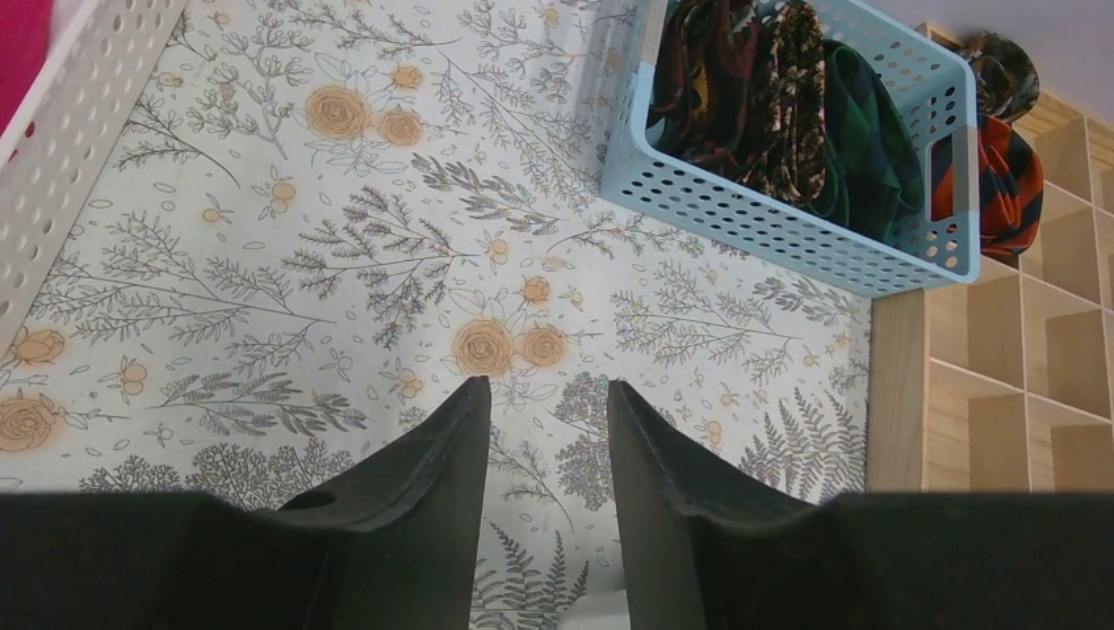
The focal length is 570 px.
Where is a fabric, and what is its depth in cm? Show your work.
Pixel: (868, 134)
Endpoints: (851, 49), (891, 224)
Apparent size = √((891 − 851)² + (224 − 49)²) = 180 px
Real size ≈ 14.7 cm
Depth = focal length × real size / apparent size = 570 × 14.7 / 180 = 46.5 cm
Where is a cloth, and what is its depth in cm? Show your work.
Pixel: (1008, 82)
Endpoints: (987, 32), (1016, 118)
Apparent size = √((1016 − 987)² + (118 − 32)²) = 91 px
Real size ≈ 8.5 cm
Depth = focal length × real size / apparent size = 570 × 8.5 / 91 = 53.2 cm
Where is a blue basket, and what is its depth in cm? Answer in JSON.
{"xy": [934, 104], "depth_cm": 48.2}
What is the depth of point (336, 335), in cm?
33.8
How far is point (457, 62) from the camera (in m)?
0.405
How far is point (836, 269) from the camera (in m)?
0.445
